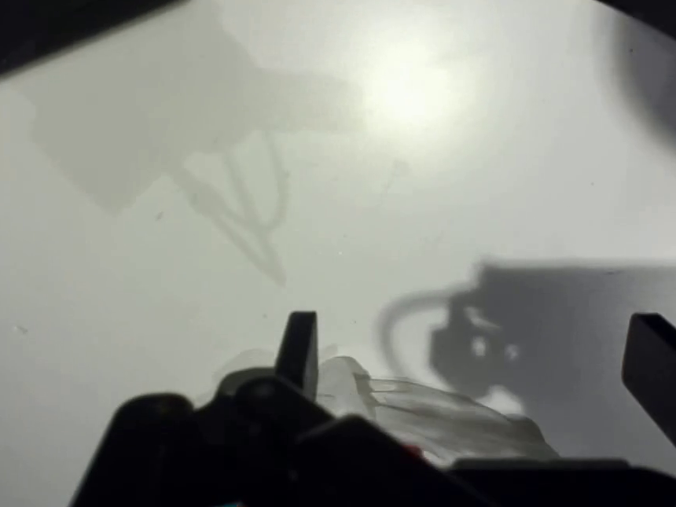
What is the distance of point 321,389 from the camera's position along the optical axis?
1.449 ft

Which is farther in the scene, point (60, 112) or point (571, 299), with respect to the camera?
point (60, 112)

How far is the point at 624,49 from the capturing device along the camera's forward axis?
389 mm

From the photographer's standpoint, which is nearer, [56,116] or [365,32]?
[365,32]

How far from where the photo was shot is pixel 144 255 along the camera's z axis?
0.495m

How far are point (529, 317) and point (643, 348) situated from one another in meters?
0.292

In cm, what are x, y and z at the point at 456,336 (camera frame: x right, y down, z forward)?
(9.2, 6.5, 44.4)

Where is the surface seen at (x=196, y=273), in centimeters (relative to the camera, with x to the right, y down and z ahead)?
(-11.7, 1.7, 48.6)

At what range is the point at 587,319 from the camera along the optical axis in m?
0.421

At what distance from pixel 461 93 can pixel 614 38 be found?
0.109 meters

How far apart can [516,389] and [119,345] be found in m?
0.337

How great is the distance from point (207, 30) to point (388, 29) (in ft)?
0.471

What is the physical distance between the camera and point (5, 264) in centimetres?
52.9

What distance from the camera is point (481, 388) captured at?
0.445 meters

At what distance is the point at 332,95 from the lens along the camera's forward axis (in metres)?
0.441

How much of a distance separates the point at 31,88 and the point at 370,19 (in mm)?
294

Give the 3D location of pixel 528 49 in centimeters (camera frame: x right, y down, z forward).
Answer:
(13.5, -14.5, 40.4)

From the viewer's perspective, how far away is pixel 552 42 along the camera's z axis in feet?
1.311

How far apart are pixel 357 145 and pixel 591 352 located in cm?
23.6

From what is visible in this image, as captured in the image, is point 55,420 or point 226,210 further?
point 55,420

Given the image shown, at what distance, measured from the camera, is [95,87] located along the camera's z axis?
1.595 feet

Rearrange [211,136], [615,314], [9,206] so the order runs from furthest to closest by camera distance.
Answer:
[9,206] > [211,136] > [615,314]

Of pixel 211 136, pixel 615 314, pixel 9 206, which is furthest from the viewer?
pixel 9 206
